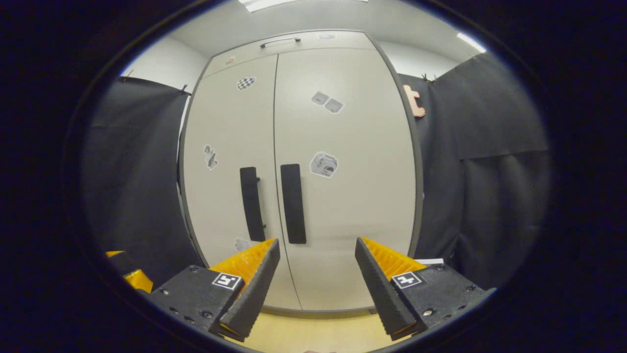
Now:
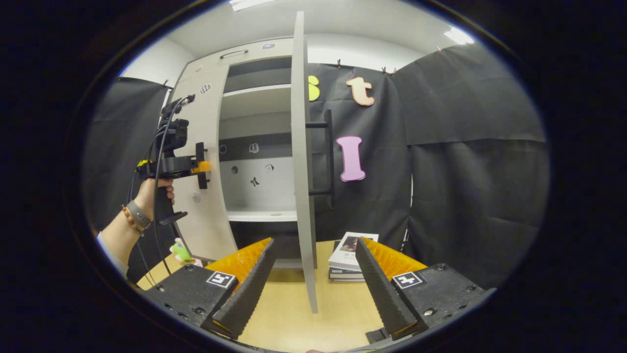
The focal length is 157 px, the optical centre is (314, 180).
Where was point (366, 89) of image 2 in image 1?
[415, 98]
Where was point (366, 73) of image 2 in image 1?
[410, 80]
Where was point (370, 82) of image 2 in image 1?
[416, 90]
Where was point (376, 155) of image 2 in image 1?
[432, 171]
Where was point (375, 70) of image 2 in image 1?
[417, 77]
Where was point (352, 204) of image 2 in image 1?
hidden
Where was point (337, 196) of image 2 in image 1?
hidden
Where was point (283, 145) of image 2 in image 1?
hidden
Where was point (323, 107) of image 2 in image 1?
hidden
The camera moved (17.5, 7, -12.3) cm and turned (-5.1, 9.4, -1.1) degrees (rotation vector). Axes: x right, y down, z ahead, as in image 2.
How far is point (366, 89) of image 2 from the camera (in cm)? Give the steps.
Match in image 1: (415, 98)
Lens distortion: too large to triangulate
Estimated depth ≈ 89.9 cm
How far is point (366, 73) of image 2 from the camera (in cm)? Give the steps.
Match in image 1: (410, 80)
Lens distortion: too large to triangulate
Estimated depth ≈ 88.3 cm
